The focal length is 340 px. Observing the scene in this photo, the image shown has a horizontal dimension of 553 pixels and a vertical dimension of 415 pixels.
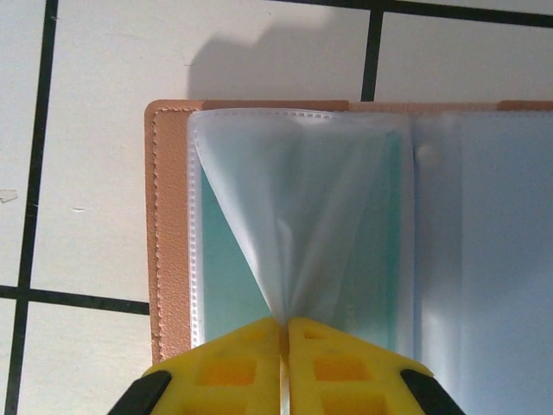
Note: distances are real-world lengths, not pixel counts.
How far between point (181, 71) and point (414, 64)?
7.1cm

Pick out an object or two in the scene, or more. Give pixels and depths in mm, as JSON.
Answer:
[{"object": "card holder", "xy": [168, 225], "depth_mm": 103}]

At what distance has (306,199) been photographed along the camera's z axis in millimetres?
98

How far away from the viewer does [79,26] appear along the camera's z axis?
0.10 metres

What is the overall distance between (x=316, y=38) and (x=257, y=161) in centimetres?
4.3

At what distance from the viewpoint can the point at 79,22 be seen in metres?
0.10

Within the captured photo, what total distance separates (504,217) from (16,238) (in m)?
0.15

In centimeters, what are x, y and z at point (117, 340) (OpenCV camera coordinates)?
(-4.9, 4.0, 10.5)

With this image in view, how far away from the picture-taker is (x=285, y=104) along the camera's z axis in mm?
103

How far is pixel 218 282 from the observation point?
3.94 inches

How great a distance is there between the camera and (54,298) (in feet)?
0.35

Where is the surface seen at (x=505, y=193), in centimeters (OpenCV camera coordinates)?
(6.6, -0.5, 9.8)

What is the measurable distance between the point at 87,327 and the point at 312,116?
9.4 cm

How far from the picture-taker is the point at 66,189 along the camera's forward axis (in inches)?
4.14

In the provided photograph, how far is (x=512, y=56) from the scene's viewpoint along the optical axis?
0.334ft
